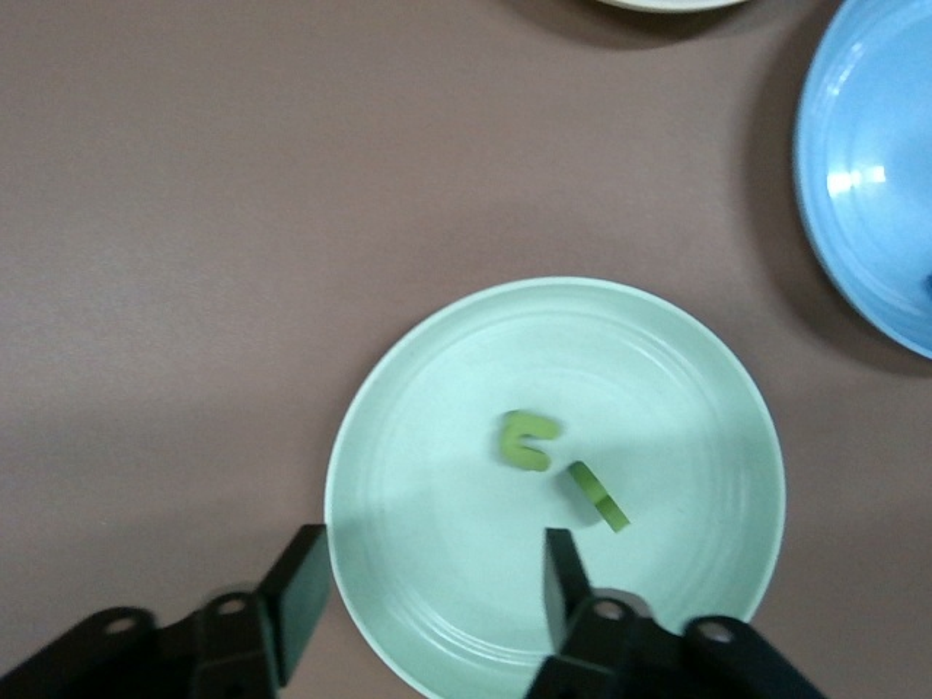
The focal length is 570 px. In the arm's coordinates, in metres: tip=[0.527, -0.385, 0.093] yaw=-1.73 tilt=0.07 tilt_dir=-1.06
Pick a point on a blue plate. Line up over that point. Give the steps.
Blue plate: pixel (862, 149)
Where the gripper would land: (436, 484)
Error right in the image ≈ 0.195 m
Error up in the image ≈ 0.149 m
Image right, in the arm's axes = (cos(yaw), sin(yaw)) = (cos(-1.73), sin(-1.73)) = (-0.159, -0.987)
Image up, in the arm's axes = (-sin(yaw), cos(yaw)) = (0.987, -0.159)
Move = error right * image right + error up * image up = 0.195 * (-0.159, -0.987) + 0.149 * (0.987, -0.159) = (0.116, -0.216) m
Target = tip + move = (0.527, -0.385) + (0.116, -0.216) = (0.643, -0.601) m
Length of the move = sqrt(0.116^2 + (-0.216)^2) = 0.245 m
Lined up before the move (within 0.02 m)? 0.245 >= 0.02, so no
